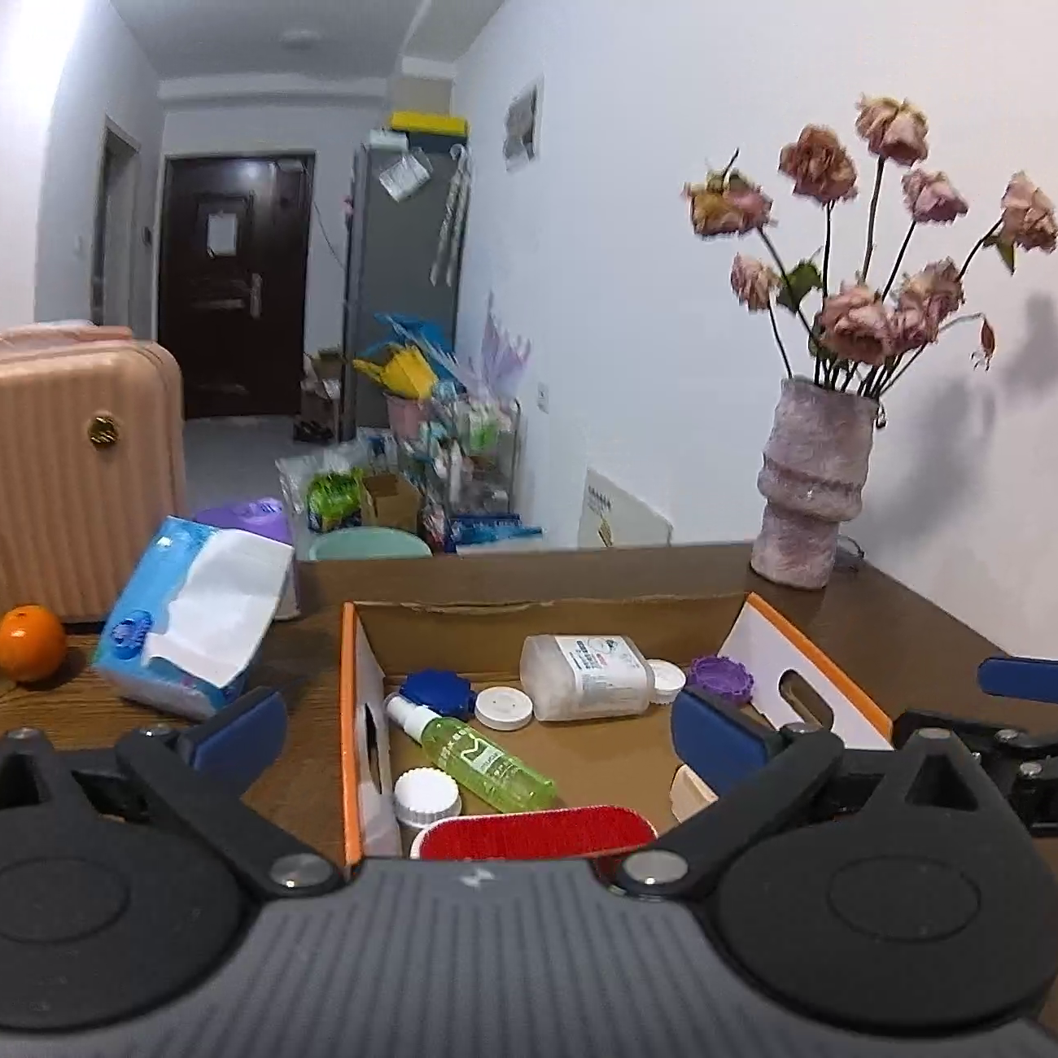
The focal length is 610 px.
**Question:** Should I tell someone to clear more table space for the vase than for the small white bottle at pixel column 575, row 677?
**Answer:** yes

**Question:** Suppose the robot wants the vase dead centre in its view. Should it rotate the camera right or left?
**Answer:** right

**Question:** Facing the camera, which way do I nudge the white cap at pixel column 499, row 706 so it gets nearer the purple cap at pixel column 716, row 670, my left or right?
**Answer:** left

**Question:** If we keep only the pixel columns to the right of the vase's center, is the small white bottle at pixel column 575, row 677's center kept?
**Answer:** no

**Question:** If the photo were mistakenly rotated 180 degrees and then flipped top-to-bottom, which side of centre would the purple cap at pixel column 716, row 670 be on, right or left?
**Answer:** left

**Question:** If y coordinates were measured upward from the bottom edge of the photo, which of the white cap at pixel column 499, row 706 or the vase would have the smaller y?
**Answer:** the white cap

